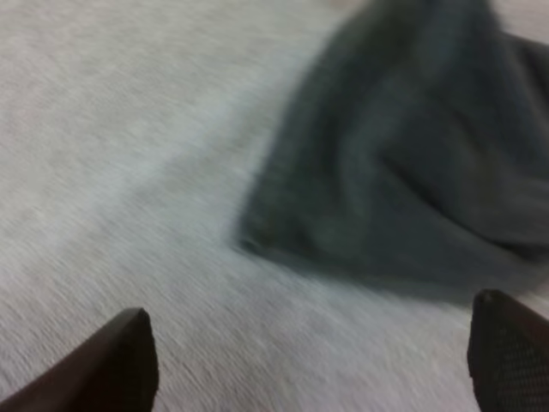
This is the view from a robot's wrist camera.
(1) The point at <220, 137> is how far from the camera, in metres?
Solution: I'd say 0.316 m.
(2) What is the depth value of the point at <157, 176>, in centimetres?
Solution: 30.3 cm.
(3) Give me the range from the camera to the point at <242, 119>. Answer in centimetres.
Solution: 32.3 cm.
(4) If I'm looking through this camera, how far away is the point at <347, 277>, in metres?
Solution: Approximately 0.289 m.
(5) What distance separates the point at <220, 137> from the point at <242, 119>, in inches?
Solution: It comes to 0.7 in.
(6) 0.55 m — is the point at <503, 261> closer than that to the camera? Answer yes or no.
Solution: yes
